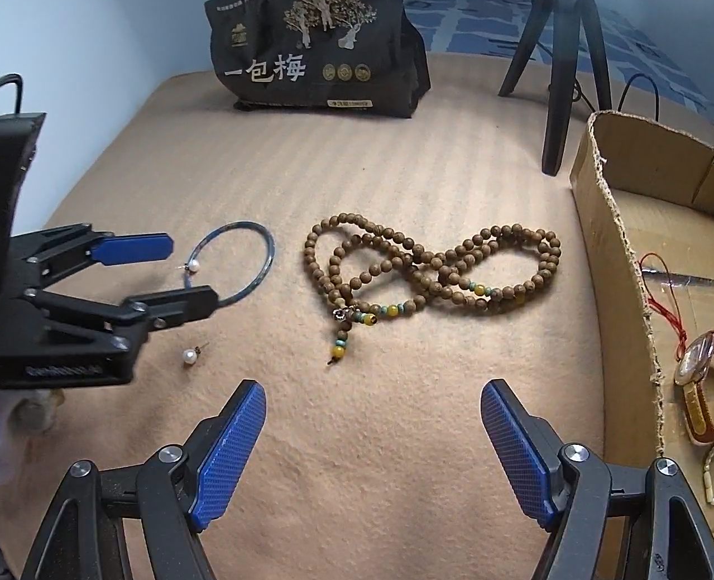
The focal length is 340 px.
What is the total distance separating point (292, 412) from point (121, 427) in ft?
0.401

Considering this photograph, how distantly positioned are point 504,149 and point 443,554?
271mm

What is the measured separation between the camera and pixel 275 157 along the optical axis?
278 millimetres

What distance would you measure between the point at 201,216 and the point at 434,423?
0.229 metres

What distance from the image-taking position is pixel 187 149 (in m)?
0.326

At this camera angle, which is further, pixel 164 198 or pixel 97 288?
pixel 164 198

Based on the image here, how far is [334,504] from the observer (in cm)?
13.2

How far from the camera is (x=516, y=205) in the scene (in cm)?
20.6

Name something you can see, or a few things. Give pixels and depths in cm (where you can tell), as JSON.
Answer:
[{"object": "wooden bead necklace", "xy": [425, 273]}, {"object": "cardboard box", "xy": [626, 256], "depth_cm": 10.6}]

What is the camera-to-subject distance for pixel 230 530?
130 mm

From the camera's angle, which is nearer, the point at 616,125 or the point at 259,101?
the point at 616,125

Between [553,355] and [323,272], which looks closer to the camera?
[553,355]

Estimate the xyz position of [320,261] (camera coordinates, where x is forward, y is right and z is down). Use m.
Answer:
(0.207, -0.022, -0.017)

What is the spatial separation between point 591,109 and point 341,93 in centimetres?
25.7

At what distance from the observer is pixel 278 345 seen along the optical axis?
181mm

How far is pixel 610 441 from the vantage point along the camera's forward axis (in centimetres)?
11.1

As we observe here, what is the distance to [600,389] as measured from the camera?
0.437 ft

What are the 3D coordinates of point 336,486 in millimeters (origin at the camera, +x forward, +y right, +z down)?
(137, -10, 88)
